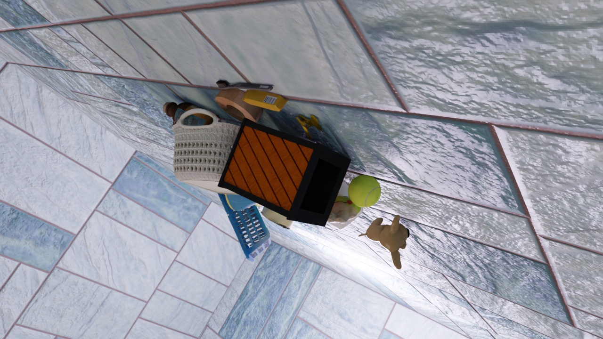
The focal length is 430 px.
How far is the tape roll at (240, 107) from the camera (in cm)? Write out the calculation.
Opposite edges: (219, 90), (258, 120)
Actual size parallel to the image plane ≈ 9.7 cm
Apparent size = √((258 - 219)² + (120 - 90)²) = 49 px
Distance = focal length · actual size / apparent size = 430 · 9.7 / 49 = 85.1 cm
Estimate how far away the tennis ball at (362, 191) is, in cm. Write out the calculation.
Opposite edges: (347, 191), (381, 191)
Actual size parallel to the image plane ≈ 6.6 cm
Apparent size = 381 - 347 = 34 px
Distance = focal length · actual size / apparent size = 430 · 6.6 / 34 = 83.5 cm
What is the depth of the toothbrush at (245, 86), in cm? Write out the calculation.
Opposite edges: (216, 84), (273, 86)
Actual size parallel to the image plane ≈ 10.3 cm
Apparent size = √((273 - 216)² + (86 - 84)²) = 57 px
Distance = focal length · actual size / apparent size = 430 · 10.3 / 57 = 77.7 cm
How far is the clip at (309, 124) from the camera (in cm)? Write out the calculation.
Opposite edges: (297, 115), (312, 139)
Actual size parallel to the image plane ≈ 5.0 cm
Apparent size = √((312 - 297)² + (139 - 115)²) = 28 px
Distance = focal length · actual size / apparent size = 430 · 5.0 / 28 = 76.8 cm
